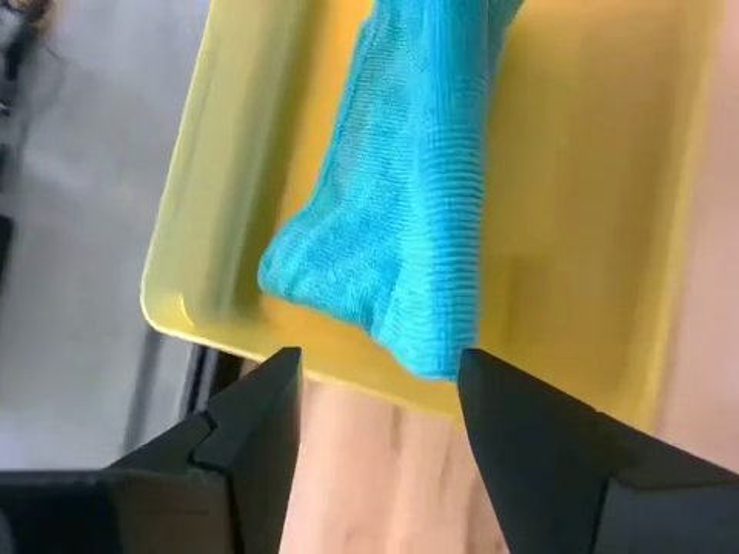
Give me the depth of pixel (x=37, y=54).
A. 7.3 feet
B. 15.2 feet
A

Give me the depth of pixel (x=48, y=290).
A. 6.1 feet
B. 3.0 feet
A

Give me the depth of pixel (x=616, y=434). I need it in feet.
0.2 feet

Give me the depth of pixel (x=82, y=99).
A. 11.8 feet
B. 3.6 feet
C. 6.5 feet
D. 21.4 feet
C

